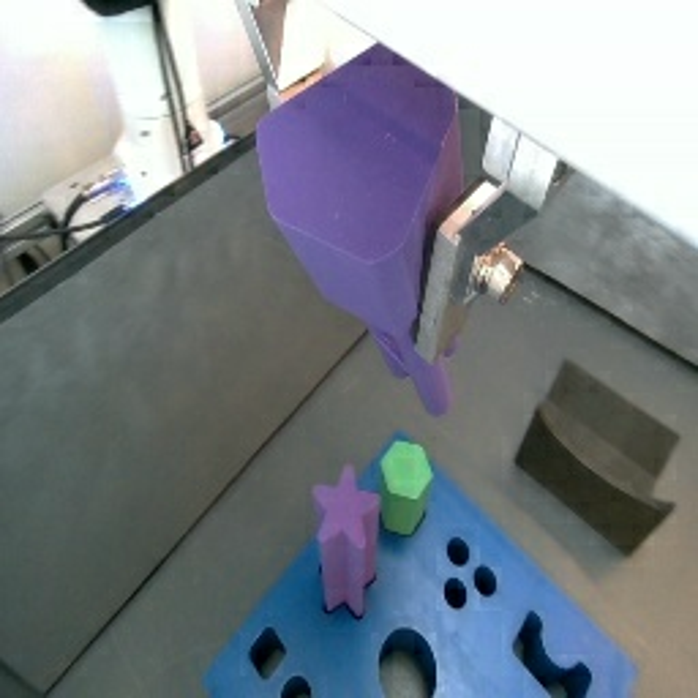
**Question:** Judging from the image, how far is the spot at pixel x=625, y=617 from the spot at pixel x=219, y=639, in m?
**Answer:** 0.359 metres

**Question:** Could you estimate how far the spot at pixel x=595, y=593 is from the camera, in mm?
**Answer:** 385 millimetres

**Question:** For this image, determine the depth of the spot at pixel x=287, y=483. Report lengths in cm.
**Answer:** 44.6 centimetres

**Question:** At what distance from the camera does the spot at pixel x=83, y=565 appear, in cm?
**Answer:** 36.7 centimetres

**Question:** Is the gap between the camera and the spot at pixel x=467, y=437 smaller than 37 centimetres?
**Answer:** no

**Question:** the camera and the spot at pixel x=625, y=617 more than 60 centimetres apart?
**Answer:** no

